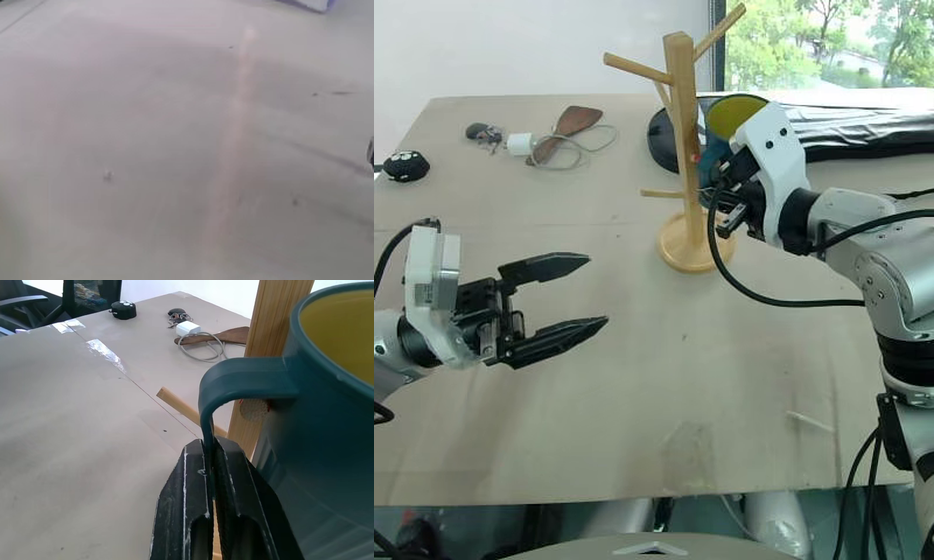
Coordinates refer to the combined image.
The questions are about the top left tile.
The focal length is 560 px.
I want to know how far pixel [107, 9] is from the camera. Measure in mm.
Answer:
~528 millimeters
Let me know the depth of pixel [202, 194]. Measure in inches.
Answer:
~13 inches
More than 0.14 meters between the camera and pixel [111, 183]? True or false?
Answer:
True
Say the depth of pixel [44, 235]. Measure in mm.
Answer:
~286 millimeters
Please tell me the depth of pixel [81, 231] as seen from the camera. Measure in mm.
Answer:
~294 millimeters
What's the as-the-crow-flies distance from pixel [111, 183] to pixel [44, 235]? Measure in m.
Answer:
~0.06 meters
